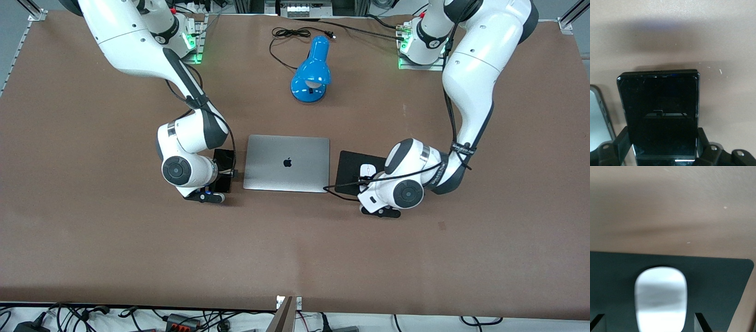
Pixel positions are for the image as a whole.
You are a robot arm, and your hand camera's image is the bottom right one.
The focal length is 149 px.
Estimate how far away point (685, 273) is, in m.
0.18
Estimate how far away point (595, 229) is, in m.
0.15
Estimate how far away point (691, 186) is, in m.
0.14
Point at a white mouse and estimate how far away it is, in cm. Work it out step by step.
Pixel: (660, 300)
Edge pixels: (634, 301), (687, 301)
Size in the image = 687 - 634 = 53 px
True size ≈ 6.2 cm
Depth = focal length * true size / size in the image = 149 * 6.2 / 53 = 17.4 cm
